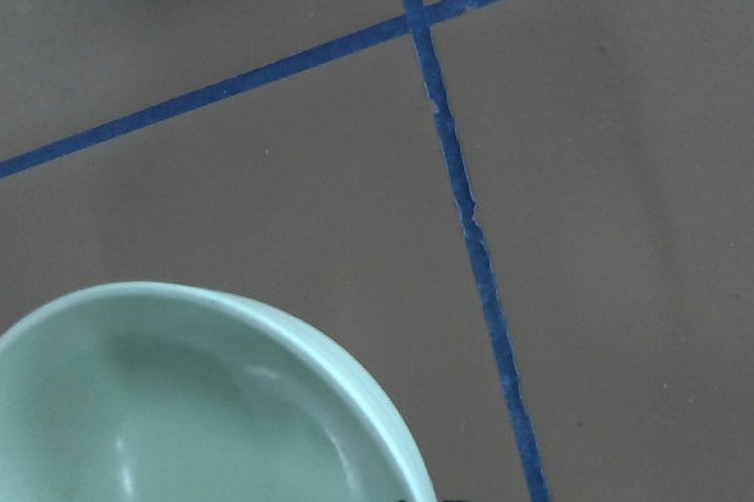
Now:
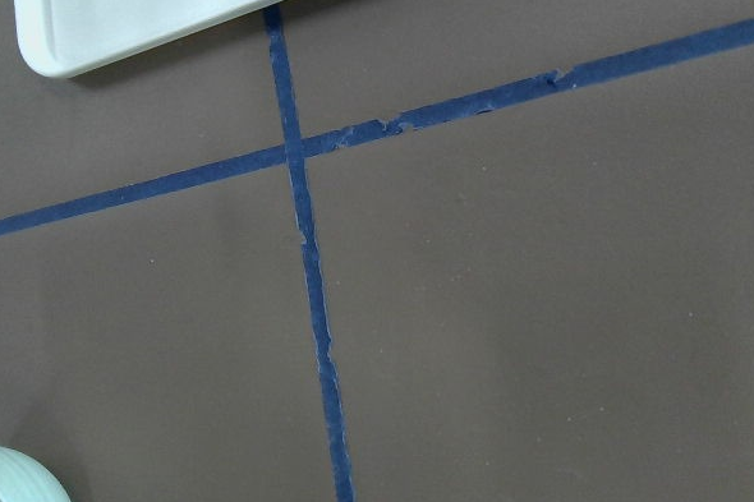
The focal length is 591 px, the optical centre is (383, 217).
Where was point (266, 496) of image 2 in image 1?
[418, 364]
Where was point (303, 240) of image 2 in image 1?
[435, 109]
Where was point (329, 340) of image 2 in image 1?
[473, 204]
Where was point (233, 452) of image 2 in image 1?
[378, 328]
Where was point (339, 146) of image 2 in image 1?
[467, 8]
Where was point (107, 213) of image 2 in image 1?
[209, 110]
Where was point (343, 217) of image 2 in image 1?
[477, 81]
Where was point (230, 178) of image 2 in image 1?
[347, 56]
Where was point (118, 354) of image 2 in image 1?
[238, 251]
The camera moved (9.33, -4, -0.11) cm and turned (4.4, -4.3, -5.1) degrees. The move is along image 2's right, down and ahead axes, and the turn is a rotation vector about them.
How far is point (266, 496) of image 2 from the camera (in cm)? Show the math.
Same point in image 1: (418, 364)
Lens distortion: small
Without the rotation = (418, 364) rotated by (-4.4, 4.3, 5.1) degrees = (448, 419)
Parallax in x = 448 − 266 = 182 px
Pixels from centre = 448 − 383 = 65 px
Depth = (focal length × move right − pixels from centre × move ahead) ÷ parallax = (591 × 9.33 − 65 × (-0.11)) ÷ 182 = (5514.03 − (-7.15)) ÷ 182 = 5521.18 ÷ 182 = 30.3 cm
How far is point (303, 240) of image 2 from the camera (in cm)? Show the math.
Same point in image 1: (435, 109)
Lens distortion: small
Without the rotation = (435, 109) rotated by (-4.4, 4.3, 5.1) degrees = (487, 161)
Parallax in x = 487 − 303 = 184 px
Pixels from centre = 487 − 383 = 104 px
Depth = (focal length × move right − pixels from centre × move ahead) ÷ parallax = (591 × 9.33 − 104 × (-0.11)) ÷ 184 = (5514.03 − (-11.44)) ÷ 184 = 5525.47 ÷ 184 = 30.0 cm
